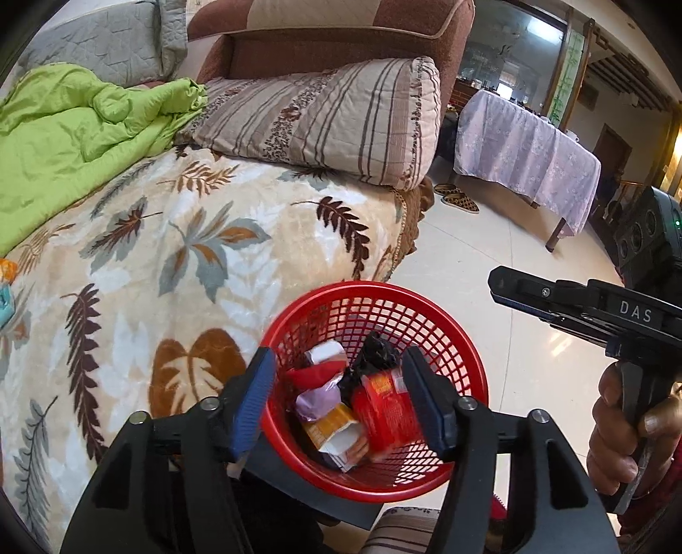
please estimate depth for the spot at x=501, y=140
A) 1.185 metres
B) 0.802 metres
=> A
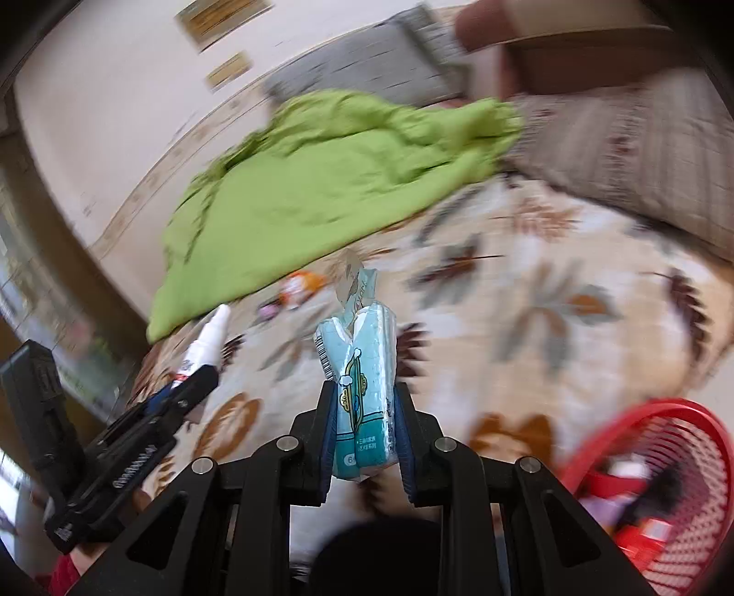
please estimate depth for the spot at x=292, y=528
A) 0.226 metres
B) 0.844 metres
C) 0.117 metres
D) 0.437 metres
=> A
